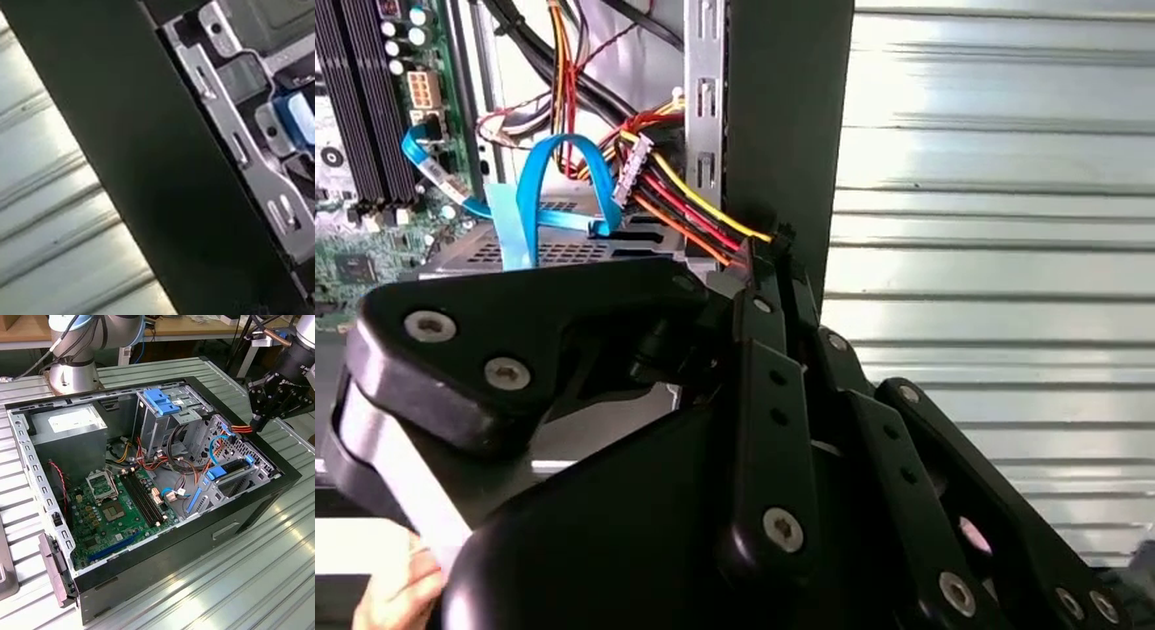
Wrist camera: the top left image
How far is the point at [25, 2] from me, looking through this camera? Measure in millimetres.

174 mm from the camera.

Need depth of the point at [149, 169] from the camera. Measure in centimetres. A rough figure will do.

Depth: 18 cm.

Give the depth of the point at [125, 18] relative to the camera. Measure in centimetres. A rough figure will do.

Maybe 17 cm.

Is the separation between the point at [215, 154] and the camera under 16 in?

yes

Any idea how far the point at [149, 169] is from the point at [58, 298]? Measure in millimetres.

I'd say 221 mm.

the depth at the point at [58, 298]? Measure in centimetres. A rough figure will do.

Looks like 38 cm.

